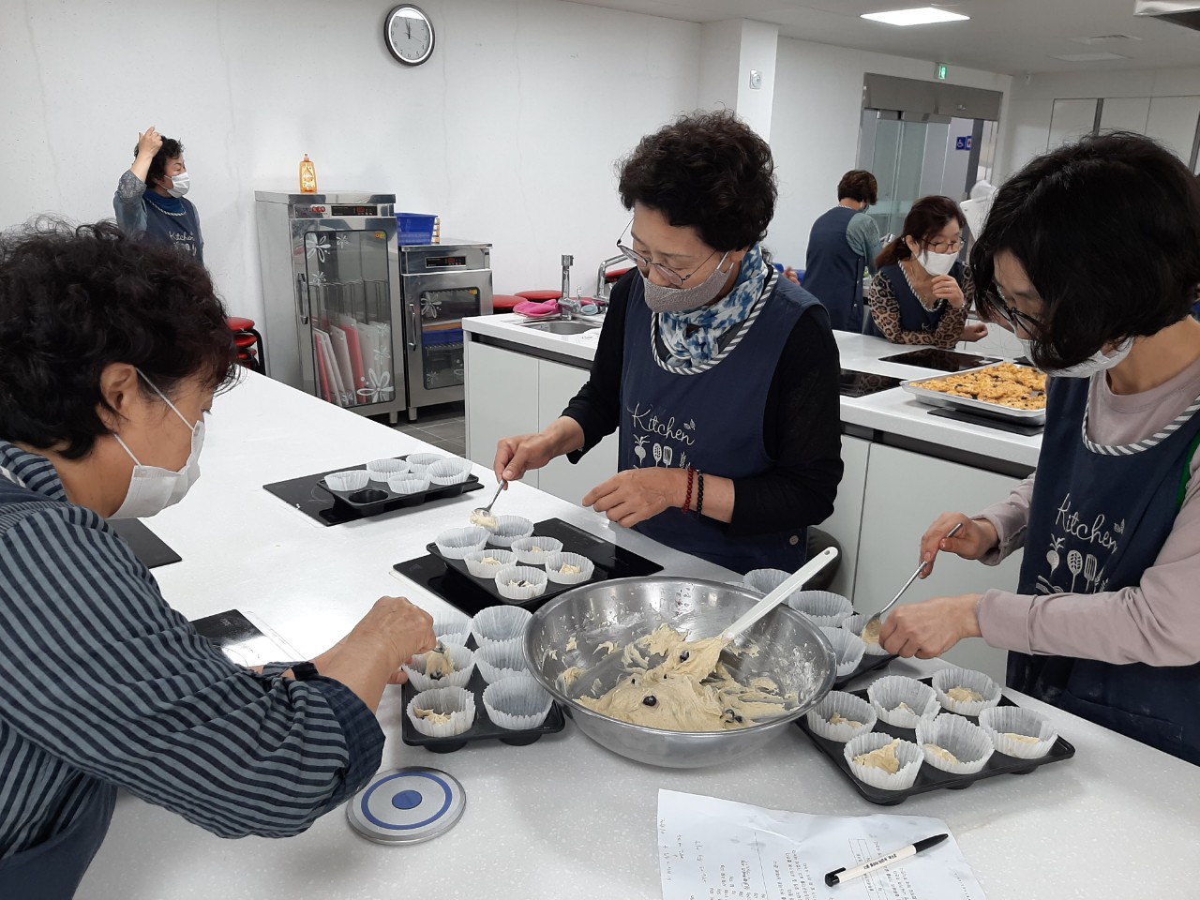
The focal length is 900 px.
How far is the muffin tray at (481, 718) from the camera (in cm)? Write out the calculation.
Edges: (401, 725), (563, 709)
Real span ≈ 20.1 cm
Span in pixels = sqrt((563 - 401)^2 + (725 - 709)^2) = 163 px
Depth = focal length * real span / span in pixels = 900 * 20.1 / 163 = 111.0 cm
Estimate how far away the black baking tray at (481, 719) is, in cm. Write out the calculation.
Edges: (401, 724), (562, 709)
Real span ≈ 20.1 cm
Span in pixels = sqrt((562 - 401)^2 + (724 - 709)^2) = 162 px
Depth = focal length * real span / span in pixels = 900 * 20.1 / 162 = 111.7 cm
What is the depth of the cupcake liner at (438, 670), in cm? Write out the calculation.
Edges: (403, 669), (474, 664)
Real span ≈ 8.8 cm
Span in pixels = sqrt((474 - 403)^2 + (669 - 664)^2) = 71 px
Depth = focal length * real span / span in pixels = 900 * 8.8 / 71 = 111.5 cm
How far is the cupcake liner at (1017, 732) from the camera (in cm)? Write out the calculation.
Edges: (978, 720), (1057, 738)
Real span ≈ 8.9 cm
Span in pixels = sqrt((1057 - 978)^2 + (738 - 720)^2) = 81 px
Depth = focal length * real span / span in pixels = 900 * 8.9 / 81 = 98.9 cm
